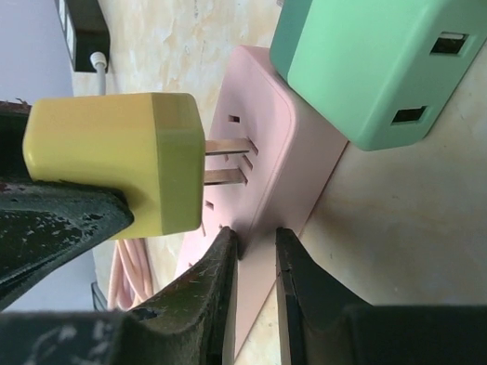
Operator: If a cursor moved straight across the picture from left to right, would it pass the teal plug at 389,19 before the pink power strip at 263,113?
Robot: No.
Operator: Zoomed in at the bottom of this image and scrolling up, which of the teal plug at 389,19 or the yellow plug at 118,141 comes into view first?
Robot: The yellow plug.
Operator: Cropping away the upper part of the picture bit by bit, which of the pink power strip or the teal plug at 389,19 is the last to remain?
Robot: The pink power strip.
Operator: Where should a robot be, right or left of the teal plug at 389,19, to pull it away from the side edge of the picture it's nearest?
Robot: Left.
Operator: For someone facing the lens head-on, which arm, left or right, would have to reach across their body to touch the yellow plug at 118,141?
Robot: Left.
Operator: If the pink power strip were put where the teal plug at 389,19 is and the teal plug at 389,19 where the pink power strip is, would the teal plug at 389,19 be moving toward the camera?
Robot: No.
